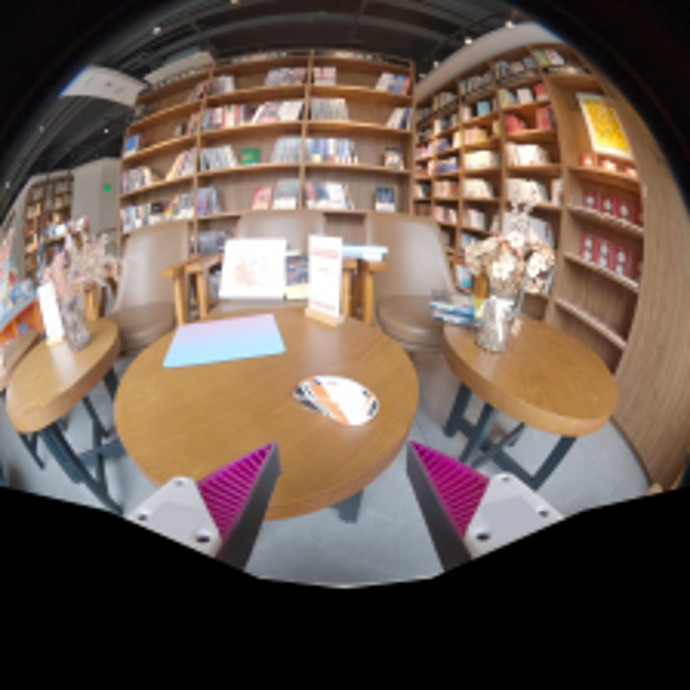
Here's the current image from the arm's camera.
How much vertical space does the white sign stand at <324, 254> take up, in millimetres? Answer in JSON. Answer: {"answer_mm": 192}
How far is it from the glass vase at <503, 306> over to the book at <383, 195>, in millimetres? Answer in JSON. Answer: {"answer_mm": 1817}
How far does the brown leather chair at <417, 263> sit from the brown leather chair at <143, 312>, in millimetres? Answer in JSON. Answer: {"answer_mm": 1328}
